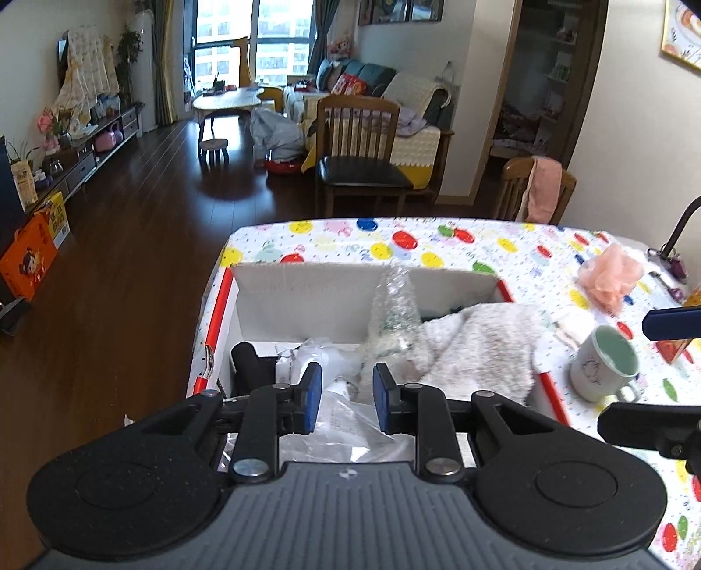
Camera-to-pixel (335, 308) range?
34 cm.

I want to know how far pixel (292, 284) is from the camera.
31 cm.

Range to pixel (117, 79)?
247 cm.

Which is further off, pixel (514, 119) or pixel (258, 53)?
Pixel (258, 53).

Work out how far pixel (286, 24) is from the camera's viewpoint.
335 cm.

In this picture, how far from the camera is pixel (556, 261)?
56 cm.

